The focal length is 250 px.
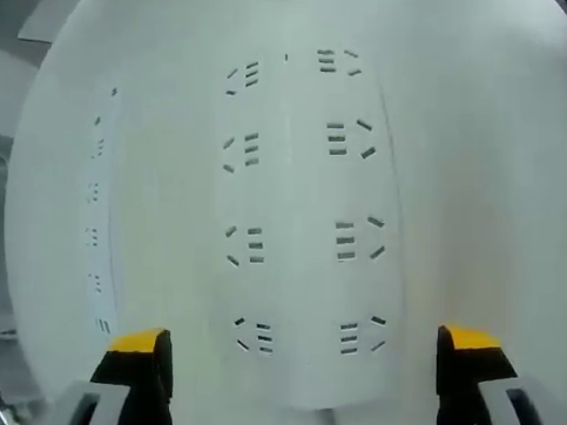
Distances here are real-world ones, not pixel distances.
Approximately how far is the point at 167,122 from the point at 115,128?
0.07 m

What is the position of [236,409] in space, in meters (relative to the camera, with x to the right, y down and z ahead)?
(-0.038, 0.146, 0.141)

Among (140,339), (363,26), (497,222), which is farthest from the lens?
(363,26)

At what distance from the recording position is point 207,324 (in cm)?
14.5

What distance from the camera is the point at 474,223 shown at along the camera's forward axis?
116 mm

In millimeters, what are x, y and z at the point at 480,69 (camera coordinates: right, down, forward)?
(142, -107, 116)

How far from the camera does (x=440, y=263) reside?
0.393ft

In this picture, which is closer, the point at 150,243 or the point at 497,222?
the point at 497,222

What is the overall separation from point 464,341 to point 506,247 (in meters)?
0.08

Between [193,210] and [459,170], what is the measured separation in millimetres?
166

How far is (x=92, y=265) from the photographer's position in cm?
17.7

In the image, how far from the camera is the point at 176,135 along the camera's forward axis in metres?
0.16

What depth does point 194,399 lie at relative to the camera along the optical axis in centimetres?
14.8

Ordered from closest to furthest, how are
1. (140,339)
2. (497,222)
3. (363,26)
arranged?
(140,339) → (497,222) → (363,26)

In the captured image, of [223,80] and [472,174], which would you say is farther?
[223,80]

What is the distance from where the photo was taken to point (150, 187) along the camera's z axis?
0.16 m

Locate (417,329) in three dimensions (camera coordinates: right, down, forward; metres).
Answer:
(0.078, 0.069, 0.120)

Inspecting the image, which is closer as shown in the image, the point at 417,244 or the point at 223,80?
the point at 417,244

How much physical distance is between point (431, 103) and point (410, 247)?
9.0cm

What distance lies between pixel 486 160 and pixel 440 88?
0.180 ft

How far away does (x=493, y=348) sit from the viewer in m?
0.06

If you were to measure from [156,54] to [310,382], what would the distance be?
28.3cm

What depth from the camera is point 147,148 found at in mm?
166
